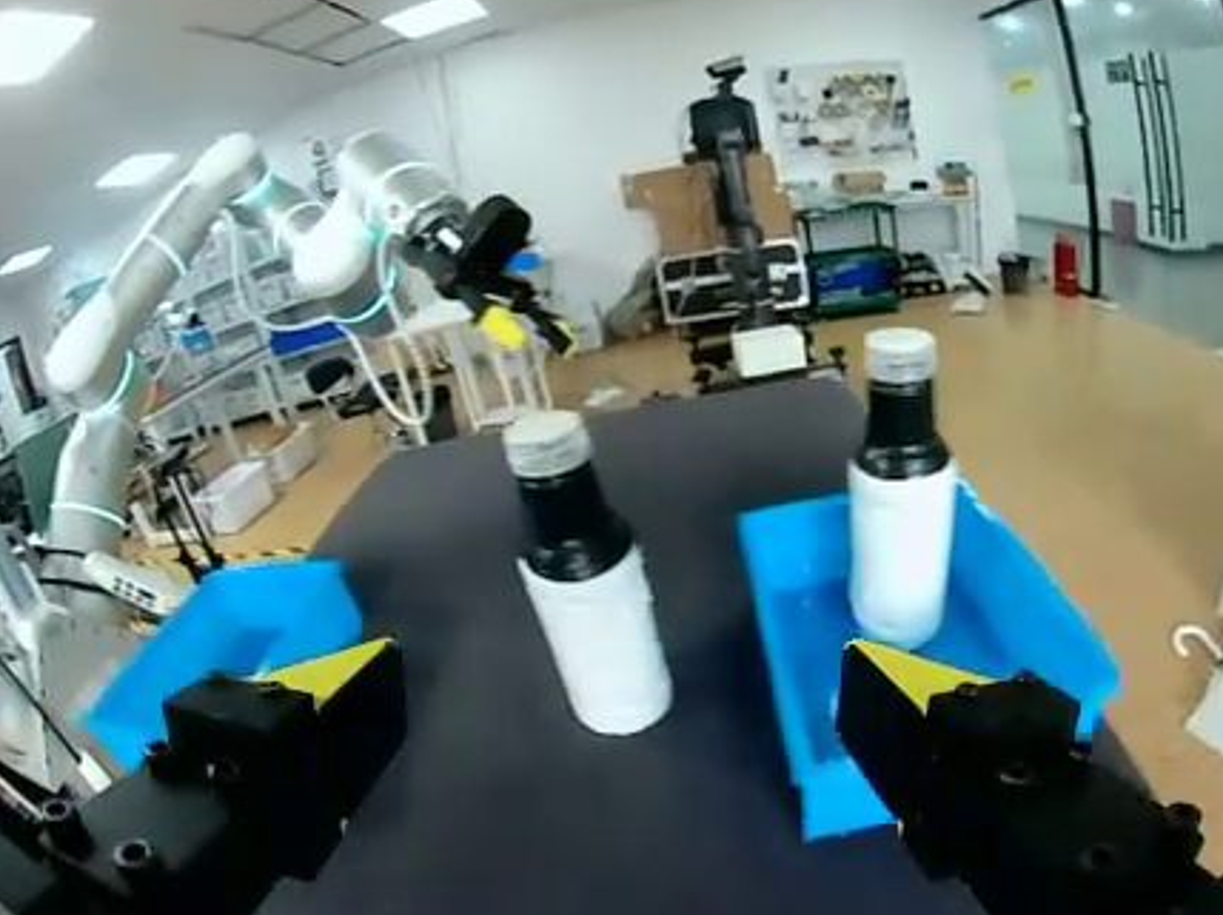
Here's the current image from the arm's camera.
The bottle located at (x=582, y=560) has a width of 64 mm.
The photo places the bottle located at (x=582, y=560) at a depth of 296 mm.
